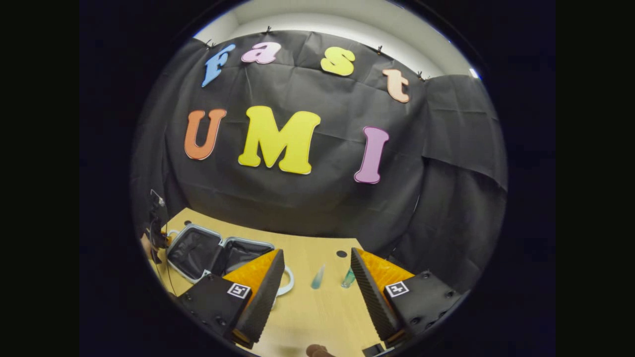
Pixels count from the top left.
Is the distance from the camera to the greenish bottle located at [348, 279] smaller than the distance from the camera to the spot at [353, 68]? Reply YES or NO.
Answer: YES.
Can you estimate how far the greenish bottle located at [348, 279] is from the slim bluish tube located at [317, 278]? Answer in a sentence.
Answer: The segment joining the slim bluish tube located at [317, 278] and the greenish bottle located at [348, 279] has a length of 10.6 cm.
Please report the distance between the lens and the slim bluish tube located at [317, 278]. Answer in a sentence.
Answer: The slim bluish tube located at [317, 278] lies at roughly 43.5 cm from the camera.
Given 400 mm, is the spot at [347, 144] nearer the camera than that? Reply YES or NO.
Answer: NO.
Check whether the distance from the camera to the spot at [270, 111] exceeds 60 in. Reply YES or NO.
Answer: NO.
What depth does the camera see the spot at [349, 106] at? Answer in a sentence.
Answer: In this image, the depth of the spot at [349, 106] is roughly 69.6 cm.
